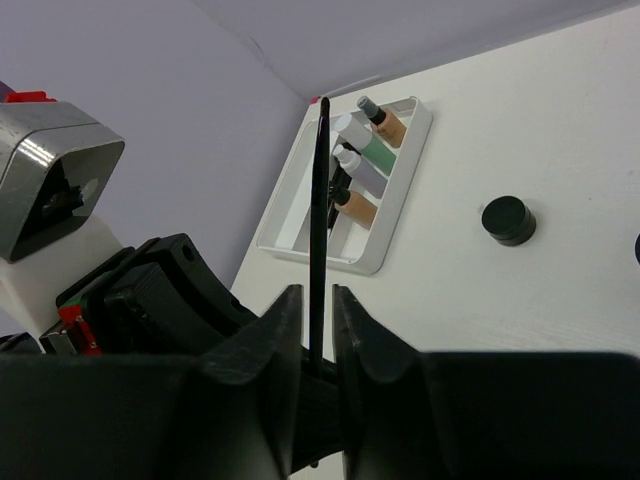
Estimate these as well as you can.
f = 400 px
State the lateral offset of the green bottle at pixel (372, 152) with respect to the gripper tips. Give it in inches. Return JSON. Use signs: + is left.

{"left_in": -2.9}

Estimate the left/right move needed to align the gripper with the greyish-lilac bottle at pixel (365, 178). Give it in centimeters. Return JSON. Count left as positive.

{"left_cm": -6.5}

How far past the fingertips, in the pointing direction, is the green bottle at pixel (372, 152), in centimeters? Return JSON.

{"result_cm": 36.6}

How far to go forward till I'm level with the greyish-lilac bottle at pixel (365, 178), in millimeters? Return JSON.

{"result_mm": 341}

